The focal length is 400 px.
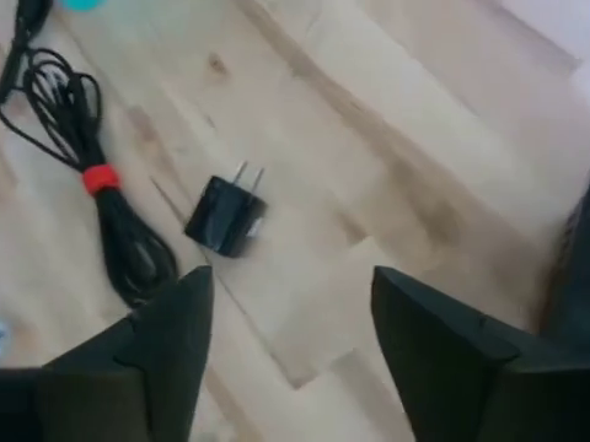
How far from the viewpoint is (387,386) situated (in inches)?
8.50

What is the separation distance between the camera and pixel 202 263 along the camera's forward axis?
0.245 m

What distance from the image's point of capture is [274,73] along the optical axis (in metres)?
0.255

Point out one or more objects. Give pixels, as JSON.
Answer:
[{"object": "black cable", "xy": [81, 135]}]

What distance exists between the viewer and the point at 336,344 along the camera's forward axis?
0.734 feet

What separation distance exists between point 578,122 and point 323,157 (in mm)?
132

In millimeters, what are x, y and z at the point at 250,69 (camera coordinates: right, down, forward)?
(-29, -98, 258)

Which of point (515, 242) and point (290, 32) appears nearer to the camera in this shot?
point (515, 242)

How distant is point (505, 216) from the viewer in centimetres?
21.8

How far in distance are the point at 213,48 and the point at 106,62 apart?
0.276 feet

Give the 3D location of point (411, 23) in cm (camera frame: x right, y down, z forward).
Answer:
(6.8, -11.7, 24.3)

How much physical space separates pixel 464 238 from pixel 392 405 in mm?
96

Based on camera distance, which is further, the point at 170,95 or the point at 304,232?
the point at 170,95

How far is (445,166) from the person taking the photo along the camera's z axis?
227 mm

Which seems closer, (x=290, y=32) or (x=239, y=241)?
(x=239, y=241)

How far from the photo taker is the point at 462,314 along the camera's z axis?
0.259ft

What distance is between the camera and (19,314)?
10.41 inches

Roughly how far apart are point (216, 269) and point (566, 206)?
0.190 m
